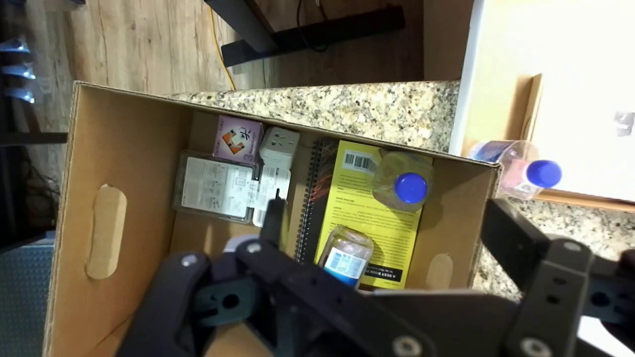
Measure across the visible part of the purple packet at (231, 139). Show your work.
Actual span ≈ 6.3 cm
Opposite edges: (215, 136), (259, 145)
Apparent span = √((259 - 215)² + (145 - 136)²) = 45 px
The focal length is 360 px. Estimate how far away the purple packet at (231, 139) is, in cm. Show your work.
Depth = focal length · actual span / apparent span = 360 · 6.3 / 45 = 50.4 cm
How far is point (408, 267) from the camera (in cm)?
54.6
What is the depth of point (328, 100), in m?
0.57
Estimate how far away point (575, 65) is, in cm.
54.4
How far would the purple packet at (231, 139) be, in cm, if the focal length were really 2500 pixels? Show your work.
Depth = focal length · actual span / apparent span = 2500 · 6.3 / 45 = 350.0 cm
